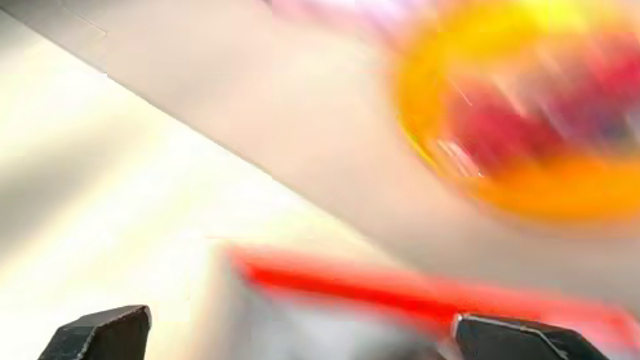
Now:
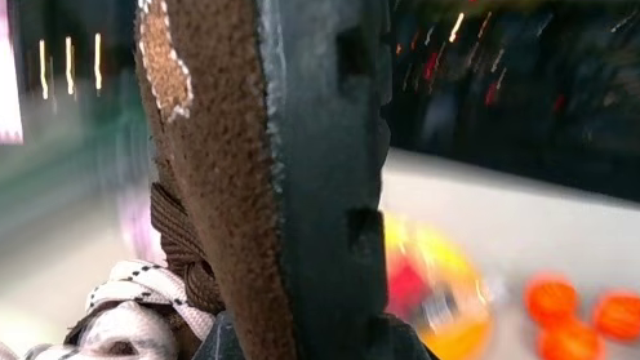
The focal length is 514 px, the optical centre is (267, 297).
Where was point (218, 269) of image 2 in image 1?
moved
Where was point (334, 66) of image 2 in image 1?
moved
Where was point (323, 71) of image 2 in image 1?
moved
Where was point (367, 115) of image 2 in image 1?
moved
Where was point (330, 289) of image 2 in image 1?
moved
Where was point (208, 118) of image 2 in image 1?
moved
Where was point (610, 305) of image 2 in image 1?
out of view
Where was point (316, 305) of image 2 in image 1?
moved
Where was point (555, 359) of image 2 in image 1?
out of view
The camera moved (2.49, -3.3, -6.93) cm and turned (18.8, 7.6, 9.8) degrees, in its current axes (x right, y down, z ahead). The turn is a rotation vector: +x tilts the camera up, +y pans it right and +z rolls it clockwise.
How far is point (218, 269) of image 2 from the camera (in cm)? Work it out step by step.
Match in image 1: it moved, so can't triangulate
Estimated depth ≈ 6.8 cm
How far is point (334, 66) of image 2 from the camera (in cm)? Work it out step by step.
Match in image 1: it moved, so can't triangulate
Estimated depth ≈ 5.7 cm
